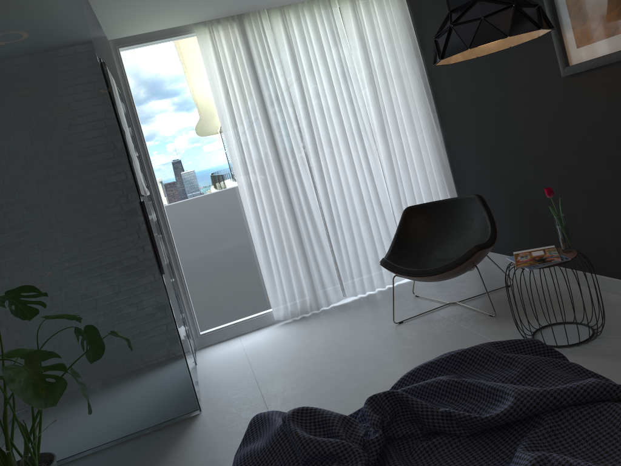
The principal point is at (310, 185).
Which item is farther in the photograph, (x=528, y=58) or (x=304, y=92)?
(x=304, y=92)

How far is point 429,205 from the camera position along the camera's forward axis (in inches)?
161

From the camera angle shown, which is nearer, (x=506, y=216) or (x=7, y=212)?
(x=7, y=212)

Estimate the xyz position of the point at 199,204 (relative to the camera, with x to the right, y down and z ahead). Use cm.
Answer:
(-90, 16, 434)

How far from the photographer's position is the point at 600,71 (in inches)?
113

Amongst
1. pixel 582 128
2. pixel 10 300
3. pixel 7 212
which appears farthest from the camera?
pixel 582 128

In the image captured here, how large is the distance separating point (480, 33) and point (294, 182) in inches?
86.3

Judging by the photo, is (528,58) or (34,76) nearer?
(34,76)

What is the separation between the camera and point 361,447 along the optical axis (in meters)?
1.27

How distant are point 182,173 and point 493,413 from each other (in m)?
3.44

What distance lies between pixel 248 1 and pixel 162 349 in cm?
249

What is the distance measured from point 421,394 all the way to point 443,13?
3.43 metres

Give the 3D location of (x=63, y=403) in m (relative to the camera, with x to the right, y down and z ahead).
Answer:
(-1.35, 1.20, 2.93)

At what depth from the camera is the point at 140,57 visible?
13.9 ft

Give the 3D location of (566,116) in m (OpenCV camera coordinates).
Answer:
(1.53, -0.41, 3.21)

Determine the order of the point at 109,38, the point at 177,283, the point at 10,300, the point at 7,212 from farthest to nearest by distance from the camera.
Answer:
the point at 177,283 → the point at 109,38 → the point at 7,212 → the point at 10,300

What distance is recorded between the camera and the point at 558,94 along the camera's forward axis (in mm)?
3226

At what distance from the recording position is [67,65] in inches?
116

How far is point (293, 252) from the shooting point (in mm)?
4374

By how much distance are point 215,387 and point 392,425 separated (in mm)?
2329

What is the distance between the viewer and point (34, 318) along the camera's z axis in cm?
290

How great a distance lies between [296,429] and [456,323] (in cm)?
234

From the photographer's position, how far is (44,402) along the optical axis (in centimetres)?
196
